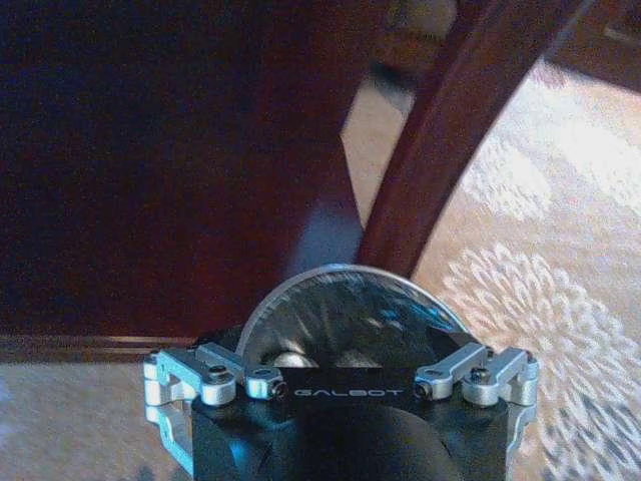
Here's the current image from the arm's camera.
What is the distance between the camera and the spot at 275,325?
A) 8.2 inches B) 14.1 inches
B
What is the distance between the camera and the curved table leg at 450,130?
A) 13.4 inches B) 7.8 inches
A
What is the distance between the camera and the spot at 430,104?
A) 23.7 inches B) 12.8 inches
B
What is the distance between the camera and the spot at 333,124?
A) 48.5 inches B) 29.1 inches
B
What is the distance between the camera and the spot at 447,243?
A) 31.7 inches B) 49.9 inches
A
